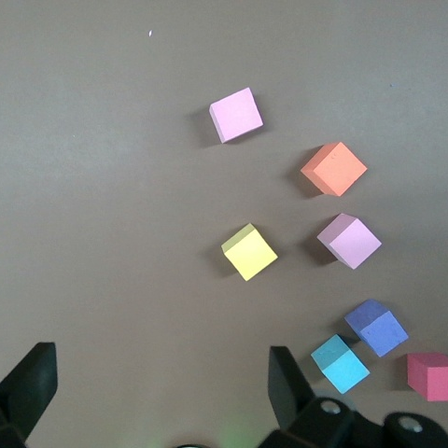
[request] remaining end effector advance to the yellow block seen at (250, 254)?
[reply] 16.2 in
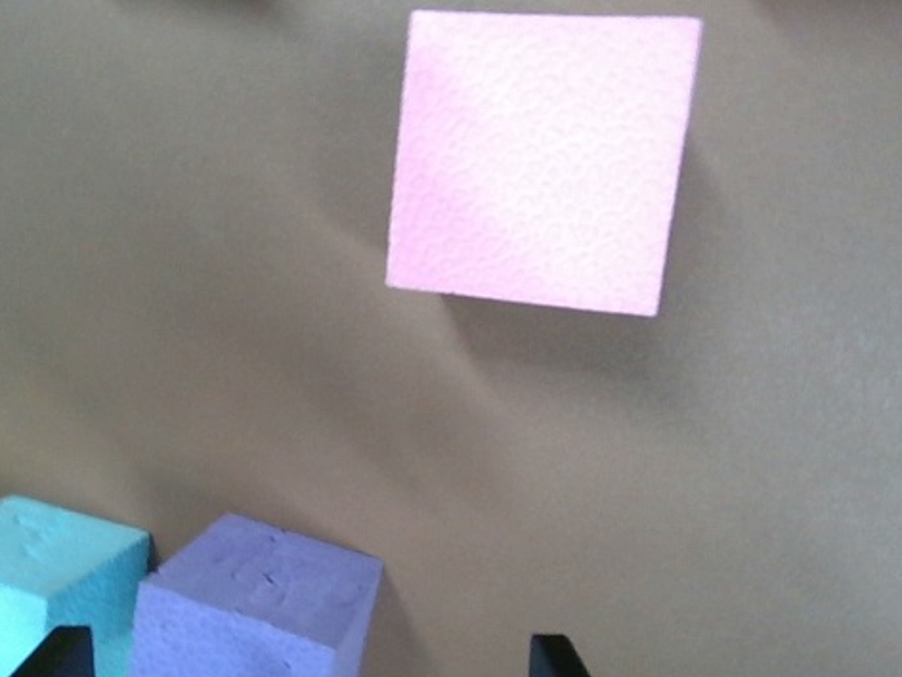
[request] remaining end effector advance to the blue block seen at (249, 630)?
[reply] 1.3 in
